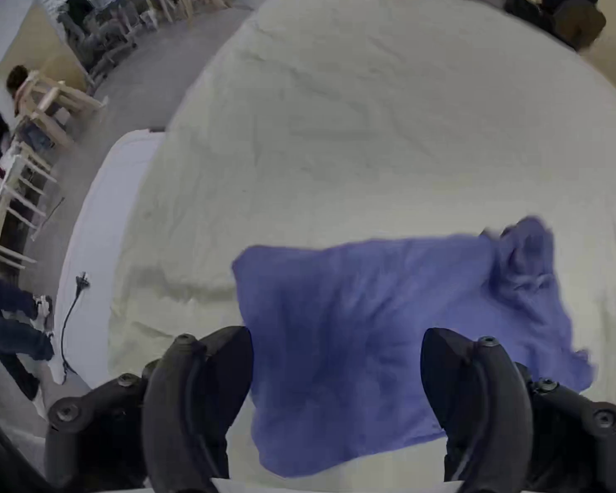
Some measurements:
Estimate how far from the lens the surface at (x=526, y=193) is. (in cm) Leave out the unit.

19.2

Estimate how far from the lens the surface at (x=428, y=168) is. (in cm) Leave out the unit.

21.3

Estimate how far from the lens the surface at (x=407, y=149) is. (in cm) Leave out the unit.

22.1

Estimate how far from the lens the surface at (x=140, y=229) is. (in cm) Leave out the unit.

23.0

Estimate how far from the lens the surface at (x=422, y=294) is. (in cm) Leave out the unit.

15.2

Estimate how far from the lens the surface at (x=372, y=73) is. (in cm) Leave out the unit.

25.9

